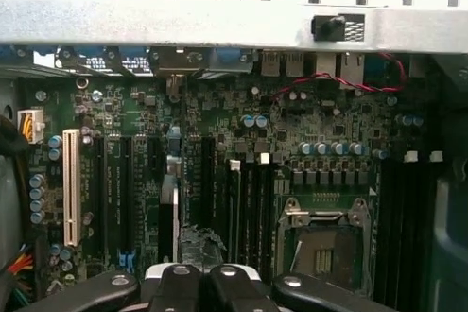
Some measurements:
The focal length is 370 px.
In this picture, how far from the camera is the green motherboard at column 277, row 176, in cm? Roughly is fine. It's about 29 cm away.
